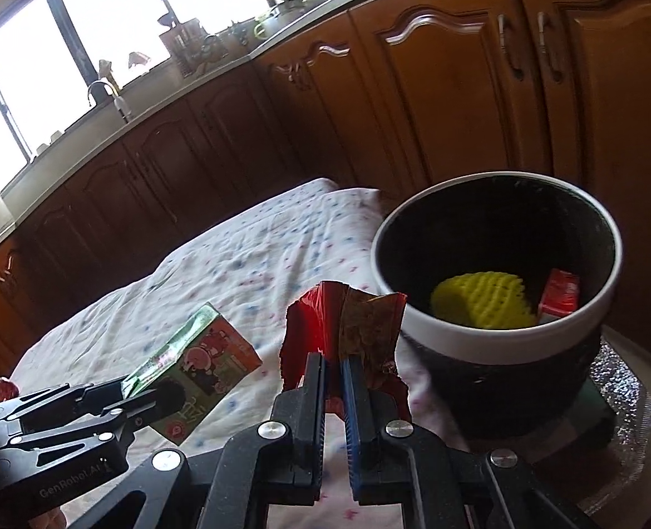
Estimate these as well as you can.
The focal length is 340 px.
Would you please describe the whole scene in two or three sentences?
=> A black gripper holds a crumpled red packet above a pale patterned cloth, while another black gripper on the left holds a small, colourful box. To the right stands a dark round container with a pale rim, with a yellow item and a red item inside. Brown wooden cabinets line the background beneath a counter and bright windows, and the view is tilted.
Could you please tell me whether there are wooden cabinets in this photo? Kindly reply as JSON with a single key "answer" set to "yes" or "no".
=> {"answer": "yes"}
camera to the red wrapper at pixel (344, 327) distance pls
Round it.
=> 5 in
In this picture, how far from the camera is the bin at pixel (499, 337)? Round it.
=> 7 in
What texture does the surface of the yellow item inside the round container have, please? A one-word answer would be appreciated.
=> Bumpy
